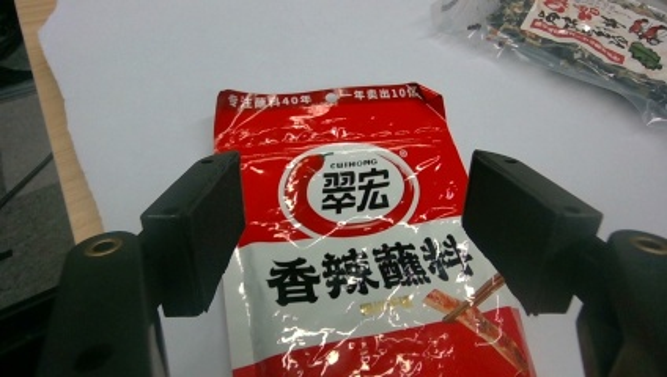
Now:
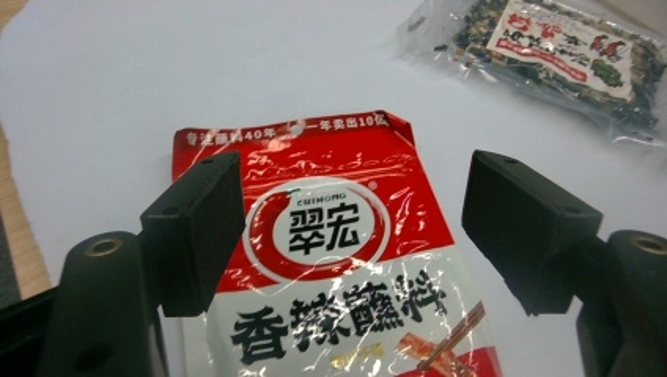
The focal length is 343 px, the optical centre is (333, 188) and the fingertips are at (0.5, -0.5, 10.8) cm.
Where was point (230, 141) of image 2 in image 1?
[267, 105]
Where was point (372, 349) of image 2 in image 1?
[399, 301]
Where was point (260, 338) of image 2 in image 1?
[294, 284]
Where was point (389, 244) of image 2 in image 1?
[417, 209]
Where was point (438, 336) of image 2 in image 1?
[463, 294]
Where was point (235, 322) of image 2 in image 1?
[270, 269]
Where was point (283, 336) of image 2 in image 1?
[316, 284]
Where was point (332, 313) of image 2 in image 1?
[362, 267]
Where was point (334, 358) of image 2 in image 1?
[363, 306]
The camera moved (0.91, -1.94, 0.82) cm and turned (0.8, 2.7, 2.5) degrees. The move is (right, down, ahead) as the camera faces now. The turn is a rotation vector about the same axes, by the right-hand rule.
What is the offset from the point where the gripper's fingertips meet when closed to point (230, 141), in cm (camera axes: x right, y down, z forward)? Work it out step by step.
In image 1: (267, 105)
Lens distortion: small
Without the rotation = (267, 105) rotated by (-0.8, -2.7, -2.5) degrees = (247, 113)
Shift in y = 113 - 141 = -28 px
Pixels from centre = 113 - 188 = -75 px
Depth = (focal length · move down - pixels from centre · move ahead) / shift = (343 · (-1.94) - (-75) · 0.82) / (-28) = (-665.42 - (-61.5)) / (-28) = -603.92 / (-28) = 21.6 cm
Right of the camera = (x - centre x) · depth / focal length = (230 - 333) · 21.6 / 343 = -6.5 cm
Down from the camera = (y - centre y) · depth / focal length = (141 - 188) · 21.6 / 343 = -3.0 cm
Offset = (right, down, depth) - fingertips = (-6.5, -3.0, 21.6) - (0.5, -0.5, 10.8) = (-7.0, -2.5, 10.8) cm
Is that point where the fingertips would close? no
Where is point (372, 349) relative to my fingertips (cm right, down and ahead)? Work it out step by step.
In image 1: (399, 301)
Lens distortion: small
Without the rotation = (399, 301) rotated by (-0.8, -2.7, -2.5) degrees = (388, 303)
Shift in y = 303 - 349 = -46 px
Pixels from centre = 303 - 188 = 115 px
Depth = (focal length · move down - pixels from centre · move ahead) / shift = (343 · (-1.94) - 115 · 0.82) / (-46) = (-665.42 - 94.3) / (-46) = -759.72 / (-46) = 16.5 cm
Right of the camera = (x - centre x) · depth / focal length = (372 - 333) · 16.5 / 343 = 1.9 cm
Down from the camera = (y - centre y) · depth / focal length = (349 - 188) · 16.5 / 343 = 7.7 cm
Offset = (right, down, depth) - fingertips = (1.9, 7.7, 16.5) - (0.5, -0.5, 10.8) = (1.4, 8.2, 5.7) cm
Is that point where the fingertips would close? no
